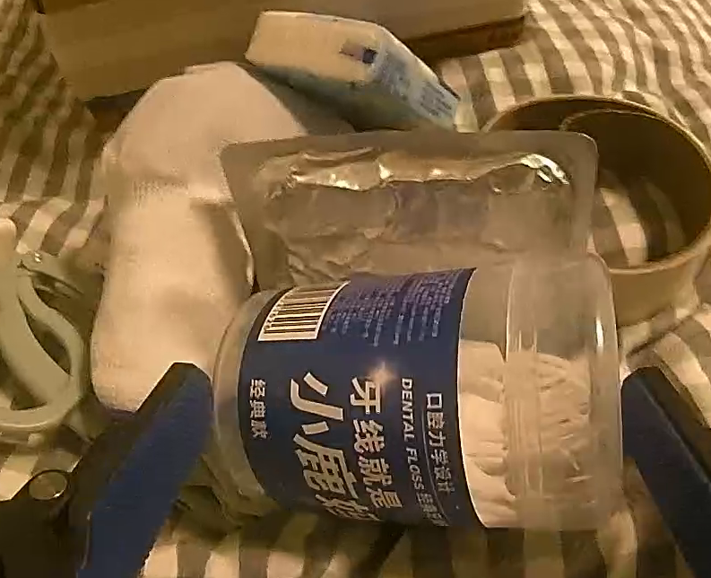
[request] I'd like the distance from the camera to the spot at pixel (85, 310).
A) 17.5 centimeters B) 34.4 centimeters
[reply] A)
[request] closest to cam between the spot at pixel (659, 452) and the spot at pixel (166, 366)?
A) the spot at pixel (166, 366) B) the spot at pixel (659, 452)
[reply] B)
[request] So is the spot at pixel (371, 330) further from the camera than 5 centimeters, would you say?
A) No B) Yes
[reply] B)
[request] How far apart, point to point, are the spot at pixel (659, 452) and the spot at pixel (85, 310)?
A) 37.0 centimeters B) 17.3 centimeters
[reply] B)
[request] Compute the depth of the spot at pixel (323, 400) in camera coordinates.
A) 10.9 centimeters B) 1.7 centimeters C) 5.9 centimeters D) 3.2 centimeters
[reply] A)
[request] Okay, the spot at pixel (78, 78) versus the spot at pixel (338, 456): which one's closer to the camera?
A) the spot at pixel (78, 78) B) the spot at pixel (338, 456)
[reply] B)
[request] The spot at pixel (338, 456) to the spot at pixel (371, 330), how far?
A) 2.7 centimeters B) 4.5 centimeters
[reply] A)
